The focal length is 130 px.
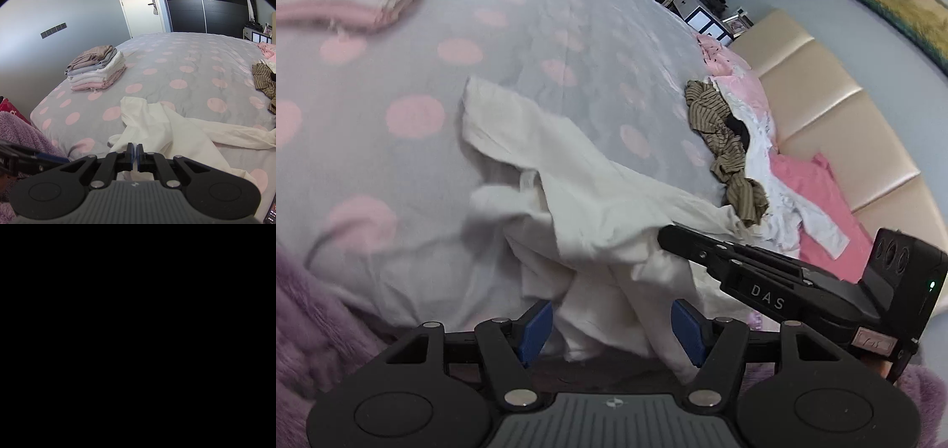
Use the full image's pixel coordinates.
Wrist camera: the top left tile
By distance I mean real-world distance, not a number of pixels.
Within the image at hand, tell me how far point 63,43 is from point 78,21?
45.9cm

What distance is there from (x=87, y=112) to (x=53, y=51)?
154.3 cm

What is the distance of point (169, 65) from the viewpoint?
2.023 feet

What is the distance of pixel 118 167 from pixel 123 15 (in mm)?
3041

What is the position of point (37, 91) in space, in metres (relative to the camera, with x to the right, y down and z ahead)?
(-1.315, -0.327, 1.325)

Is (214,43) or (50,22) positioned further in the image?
(50,22)

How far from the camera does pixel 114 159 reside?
3.40 inches

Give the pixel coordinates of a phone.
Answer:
(271, 213)

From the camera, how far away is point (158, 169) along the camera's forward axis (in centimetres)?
7.3

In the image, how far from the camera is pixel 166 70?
23.11 inches

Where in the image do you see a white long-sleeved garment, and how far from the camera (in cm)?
(155, 124), 26.4 cm

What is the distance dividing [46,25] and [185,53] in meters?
1.764

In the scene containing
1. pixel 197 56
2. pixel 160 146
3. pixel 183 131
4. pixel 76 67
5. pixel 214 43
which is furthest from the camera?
pixel 214 43

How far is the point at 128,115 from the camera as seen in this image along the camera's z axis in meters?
0.368

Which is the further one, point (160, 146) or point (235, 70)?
point (235, 70)

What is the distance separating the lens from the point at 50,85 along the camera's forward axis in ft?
4.811

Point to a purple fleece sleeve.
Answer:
(22, 131)

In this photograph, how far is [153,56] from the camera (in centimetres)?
76.3

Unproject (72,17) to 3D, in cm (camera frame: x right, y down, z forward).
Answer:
(-97.4, -149.2, 132.9)

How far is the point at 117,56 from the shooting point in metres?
0.577
